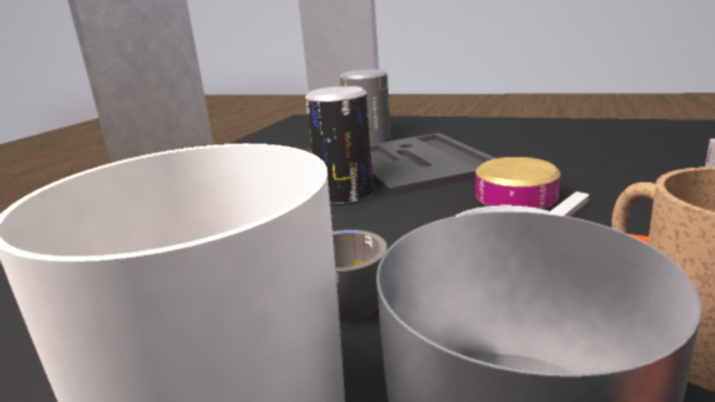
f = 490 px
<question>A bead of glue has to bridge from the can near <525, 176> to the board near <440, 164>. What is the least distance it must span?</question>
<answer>3.3 centimetres</answer>
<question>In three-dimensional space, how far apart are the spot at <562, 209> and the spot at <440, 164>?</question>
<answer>18.1 centimetres</answer>
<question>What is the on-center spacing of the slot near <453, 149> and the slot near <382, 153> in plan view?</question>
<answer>9.9 centimetres</answer>
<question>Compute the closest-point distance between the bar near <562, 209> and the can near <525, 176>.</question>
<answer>0.7 centimetres</answer>
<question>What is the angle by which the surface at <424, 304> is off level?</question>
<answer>88 deg</answer>
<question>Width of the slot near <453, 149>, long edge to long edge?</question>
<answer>3.4 centimetres</answer>
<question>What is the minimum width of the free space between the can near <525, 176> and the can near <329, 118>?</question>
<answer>11.5 centimetres</answer>
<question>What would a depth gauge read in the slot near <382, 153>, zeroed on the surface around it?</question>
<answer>0.8 centimetres</answer>
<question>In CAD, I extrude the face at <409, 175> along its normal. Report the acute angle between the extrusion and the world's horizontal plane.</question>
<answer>90 deg</answer>
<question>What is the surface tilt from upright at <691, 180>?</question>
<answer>0 deg</answer>
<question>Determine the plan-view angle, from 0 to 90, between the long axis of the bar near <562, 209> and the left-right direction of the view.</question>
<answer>45 deg</answer>
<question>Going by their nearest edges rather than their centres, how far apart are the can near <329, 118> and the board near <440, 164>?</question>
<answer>1.2 centimetres</answer>
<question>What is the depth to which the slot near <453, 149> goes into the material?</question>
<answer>0.7 centimetres</answer>
